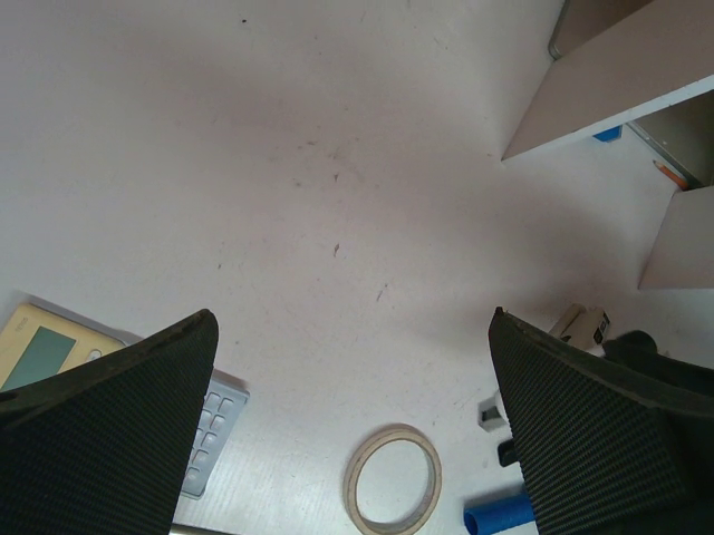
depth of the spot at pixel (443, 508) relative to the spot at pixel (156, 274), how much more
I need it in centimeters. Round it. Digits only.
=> 8
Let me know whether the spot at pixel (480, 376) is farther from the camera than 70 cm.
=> No.
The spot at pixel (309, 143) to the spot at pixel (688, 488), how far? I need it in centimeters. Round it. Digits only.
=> 35
